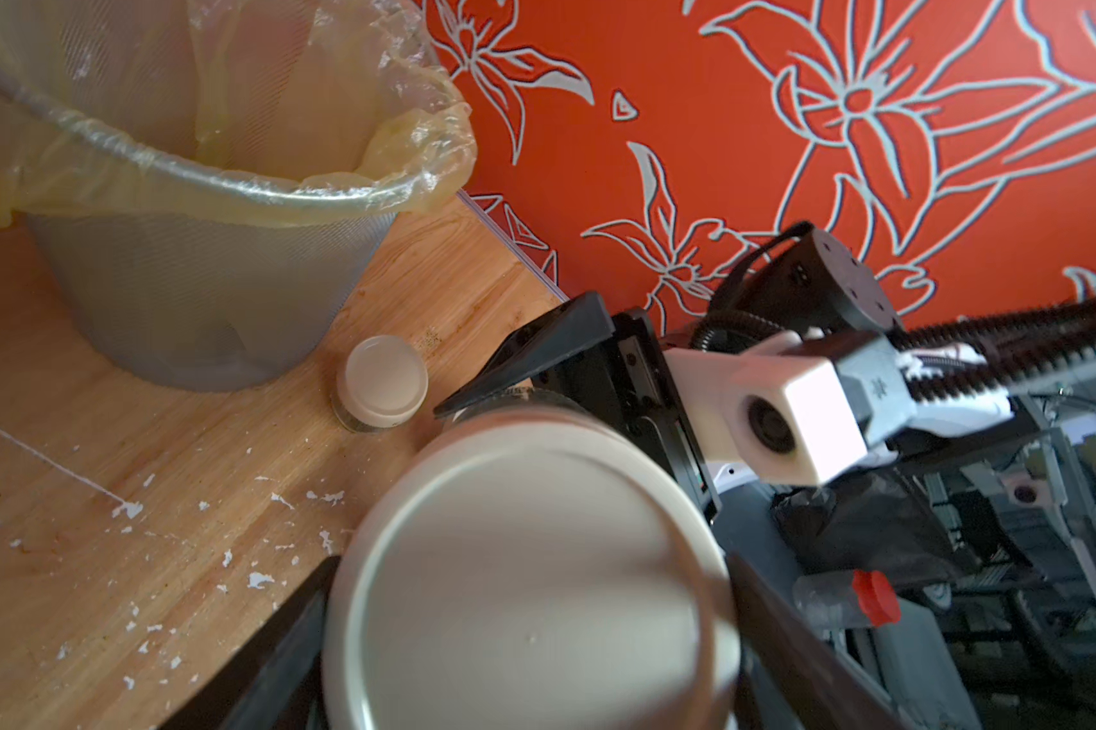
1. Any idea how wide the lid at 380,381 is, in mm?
82 millimeters
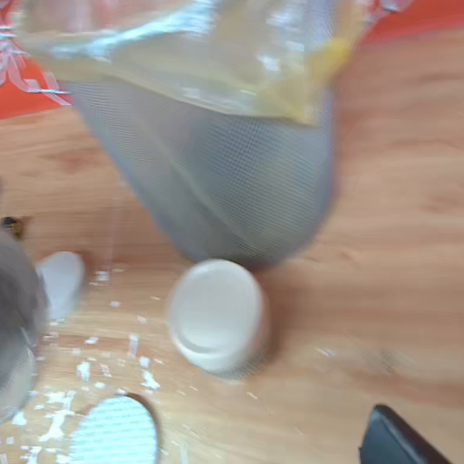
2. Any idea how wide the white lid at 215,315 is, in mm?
81 millimeters
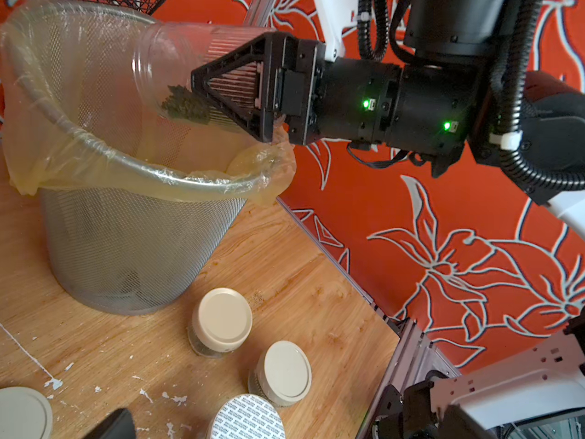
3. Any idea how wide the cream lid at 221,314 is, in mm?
79 millimeters
